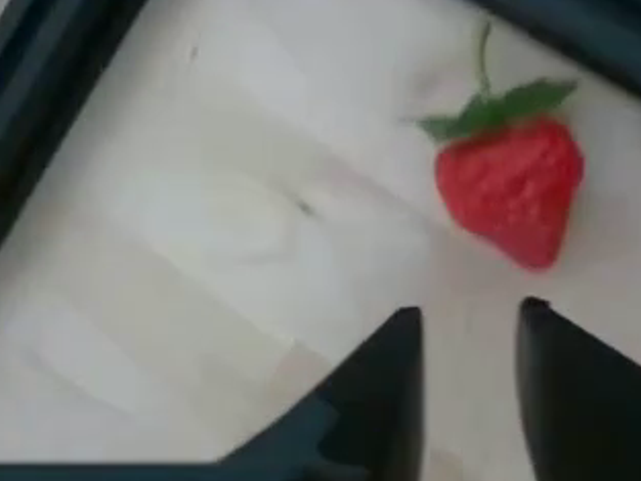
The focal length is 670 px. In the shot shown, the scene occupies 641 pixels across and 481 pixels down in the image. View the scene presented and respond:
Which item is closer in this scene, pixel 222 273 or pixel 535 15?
pixel 535 15

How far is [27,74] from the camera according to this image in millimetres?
173

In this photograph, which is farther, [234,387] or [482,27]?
[234,387]

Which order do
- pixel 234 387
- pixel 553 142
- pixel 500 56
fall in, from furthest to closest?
pixel 234 387
pixel 500 56
pixel 553 142

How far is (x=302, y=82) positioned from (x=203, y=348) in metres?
0.074

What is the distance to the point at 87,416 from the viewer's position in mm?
191

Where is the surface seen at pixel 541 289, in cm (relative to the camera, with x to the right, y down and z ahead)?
(5.1, 1.1, 15.0)

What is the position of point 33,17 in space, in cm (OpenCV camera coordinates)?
(-7.1, -5.6, 17.4)

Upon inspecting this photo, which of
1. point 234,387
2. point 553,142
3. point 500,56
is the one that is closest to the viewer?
point 553,142

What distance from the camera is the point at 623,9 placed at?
0.419 feet

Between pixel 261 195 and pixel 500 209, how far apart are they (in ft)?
0.217

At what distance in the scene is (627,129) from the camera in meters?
0.143

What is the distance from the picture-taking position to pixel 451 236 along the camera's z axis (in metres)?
0.157

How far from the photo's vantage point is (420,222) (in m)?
0.159

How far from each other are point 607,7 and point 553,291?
6.3 cm

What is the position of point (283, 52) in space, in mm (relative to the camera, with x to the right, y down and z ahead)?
(-9, -49, 172)

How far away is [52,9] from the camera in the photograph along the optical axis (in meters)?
0.173

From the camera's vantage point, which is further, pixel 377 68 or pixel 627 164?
pixel 377 68

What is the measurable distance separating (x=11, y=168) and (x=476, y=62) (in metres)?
0.123

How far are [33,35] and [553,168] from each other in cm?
13.3

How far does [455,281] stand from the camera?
0.156 meters

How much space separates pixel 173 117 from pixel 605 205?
4.47 inches

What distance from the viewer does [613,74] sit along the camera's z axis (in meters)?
0.135
